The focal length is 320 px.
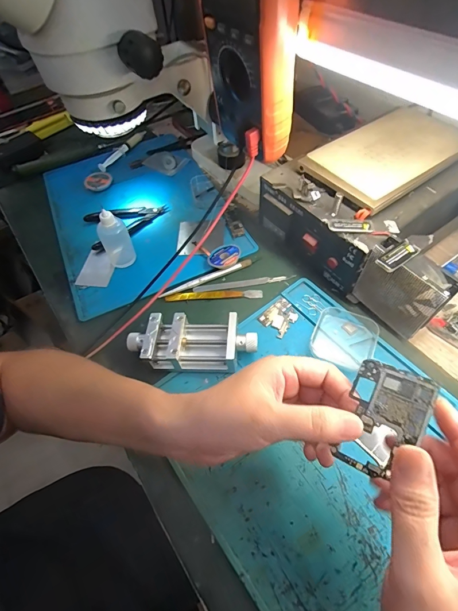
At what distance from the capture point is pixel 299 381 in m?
0.237

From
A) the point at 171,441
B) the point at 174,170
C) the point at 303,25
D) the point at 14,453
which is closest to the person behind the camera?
the point at 171,441

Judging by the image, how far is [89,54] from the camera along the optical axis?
0.966ft

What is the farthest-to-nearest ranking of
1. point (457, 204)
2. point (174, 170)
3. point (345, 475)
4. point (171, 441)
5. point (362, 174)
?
point (174, 170), point (457, 204), point (362, 174), point (345, 475), point (171, 441)

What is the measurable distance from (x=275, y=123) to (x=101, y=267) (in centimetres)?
29.1

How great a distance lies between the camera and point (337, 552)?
253 mm

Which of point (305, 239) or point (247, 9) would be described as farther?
point (305, 239)

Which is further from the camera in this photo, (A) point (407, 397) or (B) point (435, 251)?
(B) point (435, 251)

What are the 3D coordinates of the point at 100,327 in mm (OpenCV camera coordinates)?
(-155, 27, 388)

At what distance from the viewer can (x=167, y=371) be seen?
346 millimetres

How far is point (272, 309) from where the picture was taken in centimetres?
38.5

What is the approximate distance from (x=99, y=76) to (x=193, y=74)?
0.361 feet

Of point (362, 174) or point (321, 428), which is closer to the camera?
point (321, 428)

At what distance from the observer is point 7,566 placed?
1.318 feet

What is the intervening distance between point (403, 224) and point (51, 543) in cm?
59.0

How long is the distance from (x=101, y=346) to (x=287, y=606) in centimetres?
28.9

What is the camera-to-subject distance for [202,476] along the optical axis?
0.949ft

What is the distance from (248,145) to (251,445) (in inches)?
10.43

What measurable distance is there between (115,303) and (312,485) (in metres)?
0.300

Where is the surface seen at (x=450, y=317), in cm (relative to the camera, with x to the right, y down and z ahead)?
(24.6, 1.4, 35.7)

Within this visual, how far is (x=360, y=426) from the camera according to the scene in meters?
0.205

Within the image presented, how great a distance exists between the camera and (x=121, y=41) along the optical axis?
0.938ft

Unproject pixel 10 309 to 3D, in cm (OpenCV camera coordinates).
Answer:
(-80.7, 1.4, 118.2)
